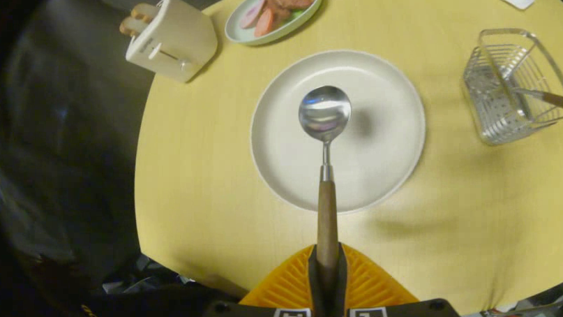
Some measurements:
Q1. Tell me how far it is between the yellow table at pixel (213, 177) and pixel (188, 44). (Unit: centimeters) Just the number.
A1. 28.9

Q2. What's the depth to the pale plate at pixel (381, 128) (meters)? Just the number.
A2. 0.232

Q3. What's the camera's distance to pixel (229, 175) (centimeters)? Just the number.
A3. 33.6

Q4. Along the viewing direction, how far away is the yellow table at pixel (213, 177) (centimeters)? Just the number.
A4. 35.1

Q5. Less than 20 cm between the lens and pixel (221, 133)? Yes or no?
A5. No.

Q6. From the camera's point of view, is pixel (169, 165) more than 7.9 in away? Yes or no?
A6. Yes.

